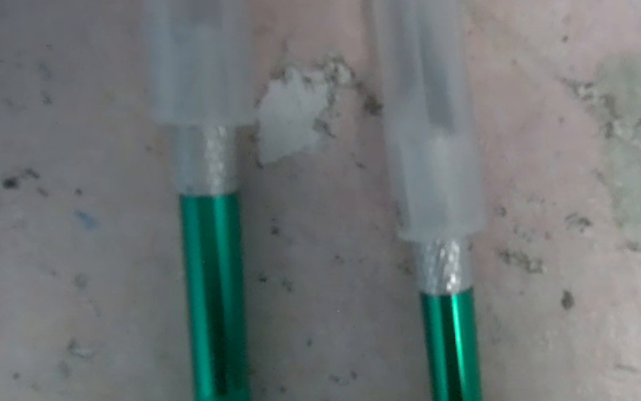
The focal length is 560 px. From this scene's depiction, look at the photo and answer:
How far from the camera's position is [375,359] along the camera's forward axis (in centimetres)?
8.4

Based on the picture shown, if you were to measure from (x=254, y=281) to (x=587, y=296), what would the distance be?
49mm

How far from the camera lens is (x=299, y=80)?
0.260 feet

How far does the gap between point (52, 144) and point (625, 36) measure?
0.079m

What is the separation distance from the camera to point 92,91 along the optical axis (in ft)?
0.278

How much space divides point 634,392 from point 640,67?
0.046 metres

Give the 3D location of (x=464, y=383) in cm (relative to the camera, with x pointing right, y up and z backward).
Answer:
(2.1, -2.5, -7.8)

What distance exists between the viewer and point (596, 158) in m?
0.072

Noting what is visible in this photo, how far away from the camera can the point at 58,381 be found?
94mm

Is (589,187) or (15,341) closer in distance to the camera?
(589,187)

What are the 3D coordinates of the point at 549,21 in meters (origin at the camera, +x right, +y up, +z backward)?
(0.031, 0.022, -0.071)

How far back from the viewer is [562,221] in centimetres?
7.5

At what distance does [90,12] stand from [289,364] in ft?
0.169

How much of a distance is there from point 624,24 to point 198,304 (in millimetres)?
68

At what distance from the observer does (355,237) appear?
0.081 metres

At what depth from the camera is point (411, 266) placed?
0.081m

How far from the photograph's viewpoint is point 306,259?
83mm

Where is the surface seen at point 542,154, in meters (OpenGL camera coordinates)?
(0.031, 0.006, -0.074)

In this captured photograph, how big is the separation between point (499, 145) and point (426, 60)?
1.5 cm
